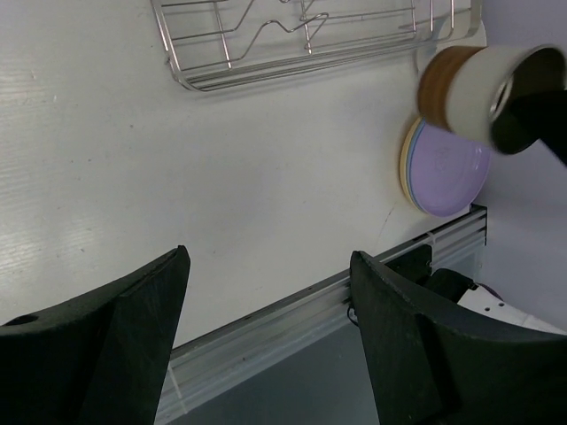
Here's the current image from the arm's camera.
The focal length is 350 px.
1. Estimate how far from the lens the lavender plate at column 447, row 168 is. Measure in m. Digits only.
0.614
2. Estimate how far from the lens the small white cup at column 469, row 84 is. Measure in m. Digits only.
0.250
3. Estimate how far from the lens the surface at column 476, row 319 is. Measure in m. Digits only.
0.077
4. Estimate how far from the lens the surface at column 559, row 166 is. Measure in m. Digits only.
0.605
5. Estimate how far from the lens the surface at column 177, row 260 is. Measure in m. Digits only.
0.135
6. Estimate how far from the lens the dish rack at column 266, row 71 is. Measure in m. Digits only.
0.427
